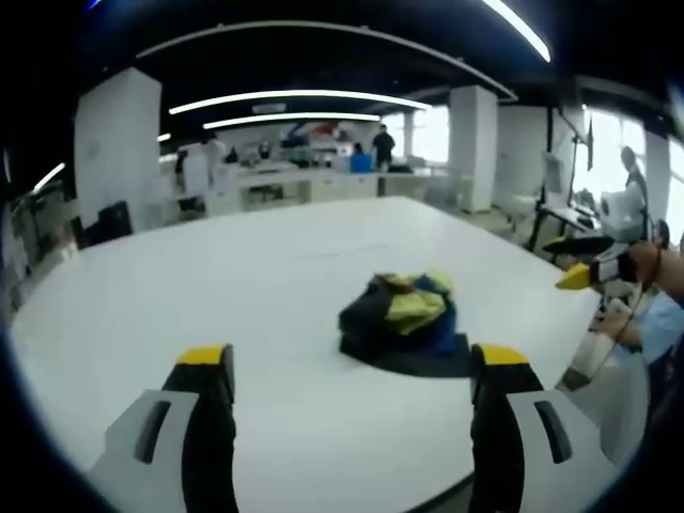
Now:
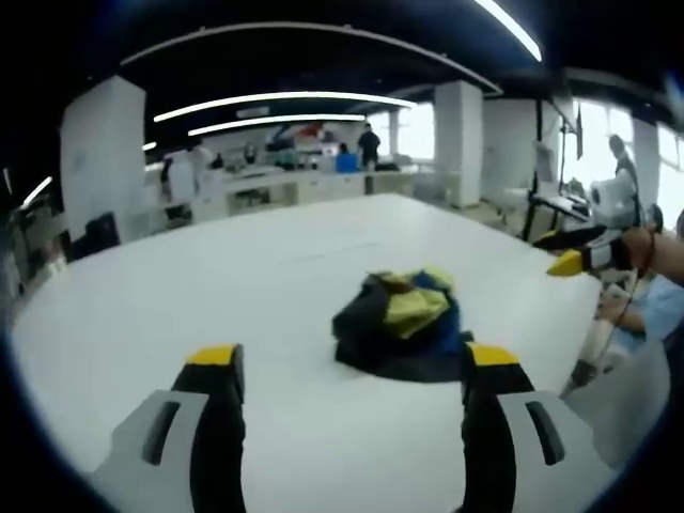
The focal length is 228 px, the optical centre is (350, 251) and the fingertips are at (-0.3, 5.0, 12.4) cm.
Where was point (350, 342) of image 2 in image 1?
[355, 336]
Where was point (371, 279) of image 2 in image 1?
[376, 279]
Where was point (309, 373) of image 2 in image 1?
[314, 364]
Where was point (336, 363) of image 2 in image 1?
[340, 355]
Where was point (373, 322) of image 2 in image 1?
[377, 318]
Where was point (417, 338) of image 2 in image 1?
[415, 335]
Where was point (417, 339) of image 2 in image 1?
[415, 336]
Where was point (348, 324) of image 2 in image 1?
[354, 319]
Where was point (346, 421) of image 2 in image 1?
[348, 408]
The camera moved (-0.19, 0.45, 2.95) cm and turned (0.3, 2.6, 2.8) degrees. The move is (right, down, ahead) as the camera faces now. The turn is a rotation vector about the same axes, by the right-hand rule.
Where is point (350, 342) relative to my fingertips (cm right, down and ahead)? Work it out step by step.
In image 1: (355, 336)
Lens distortion: small
With the camera's turn undone = (355, 336) rotated by (-0.3, -2.6, -2.8) degrees = (349, 337)
Disparity in y = 337 − 342 = -5 px, too small to triangulate
Depth by eye ≈ 26.4 cm
Right of the camera ≈ 0.0 cm
Down from the camera ≈ 11.2 cm
Offset = (right, down, depth) − fingertips = (0.0, 11.2, 26.4) − (-0.3, 5.0, 12.4) = (0.3, 6.2, 14.0) cm
If I closed now, would that point be between the fingertips? no
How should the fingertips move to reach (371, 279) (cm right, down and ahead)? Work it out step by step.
In image 1: (376, 279)
Lens distortion: small
With the camera's turn undone = (376, 279) rotated by (-0.3, -2.6, -2.8) degrees = (367, 279)
Disparity in x = 367 − 371 = -4 px, too small to triangulate
Depth by eye ≈ 32.9 cm
Right of the camera = (x − centre x) × depth ÷ focal length = (371 − 350) × 32.9 ÷ 228 = 3.0 cm
Down from the camera = (y − centre y) × depth ÷ focal length = (279 − 251) × 32.9 ÷ 228 = 4.0 cm
Offset = (right, down, depth) − fingertips = (3.0, 4.0, 32.9) − (-0.3, 5.0, 12.4) = (3.3, -1.0, 20.5) cm
If I closed now, would that point be between the fingertips? no
